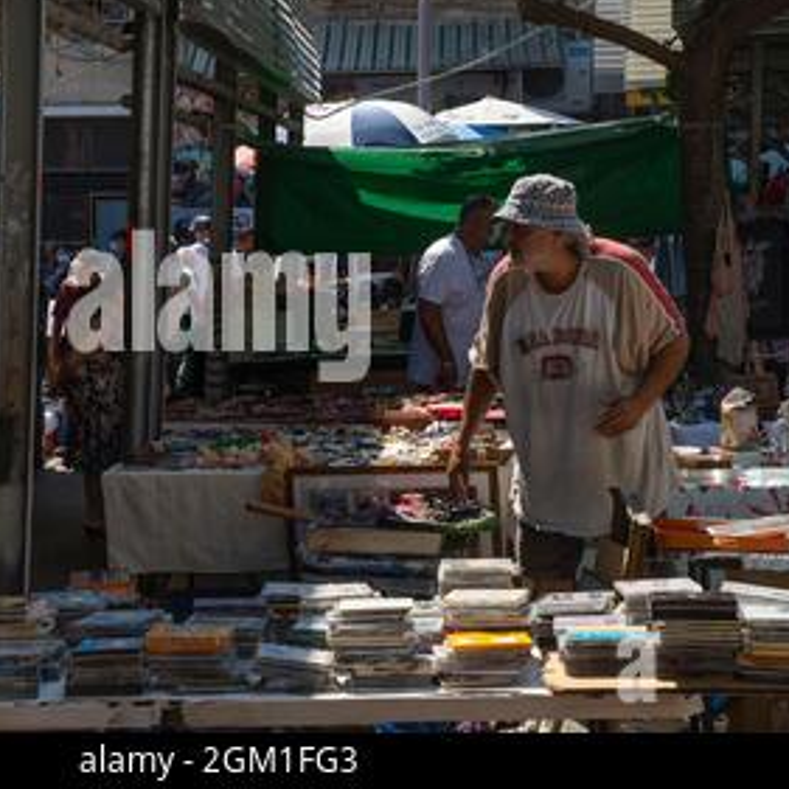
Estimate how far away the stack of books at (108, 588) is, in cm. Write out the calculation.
Endpoints: (69, 587), (138, 587)
True size: about 24.4 cm
Size in pixels = 138 - 69 = 69 px
Focal length: about 1830 px
Distance from the camera = focal length * true size / size in pixels = 1830 * 24.4 / 69 = 647.1 cm
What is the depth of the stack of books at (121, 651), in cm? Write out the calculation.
Endpoints: (68, 692), (161, 612)
True size: about 28.8 cm
Size in pixels = sqrt((161 - 68)^2 + (692 - 612)^2) = 123 px
Distance from the camera = focal length * true size / size in pixels = 1830 * 28.8 / 123 = 428.5 cm
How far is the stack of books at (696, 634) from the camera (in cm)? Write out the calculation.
Endpoints: (652, 626), (741, 626)
True size: about 20.9 cm
Size in pixels = 741 - 652 = 89 px
Distance from the camera = focal length * true size / size in pixels = 1830 * 20.9 / 89 = 429.7 cm
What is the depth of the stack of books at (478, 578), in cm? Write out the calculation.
Endpoints: (436, 577), (518, 570)
True size: about 22.3 cm
Size in pixels = sqrt((518 - 436)^2 + (577 - 570)^2) = 82 px
Distance from the camera = focal length * true size / size in pixels = 1830 * 22.3 / 82 = 497.7 cm
